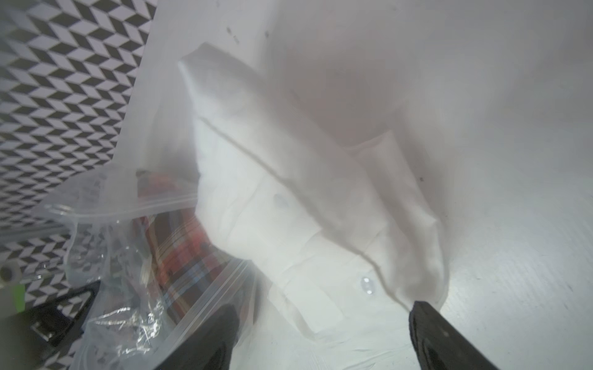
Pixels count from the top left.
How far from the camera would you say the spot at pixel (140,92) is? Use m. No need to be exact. Approximately 0.44 meters.
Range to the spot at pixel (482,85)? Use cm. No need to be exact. Approximately 14 centimeters.
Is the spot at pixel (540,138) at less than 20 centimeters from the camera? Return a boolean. True
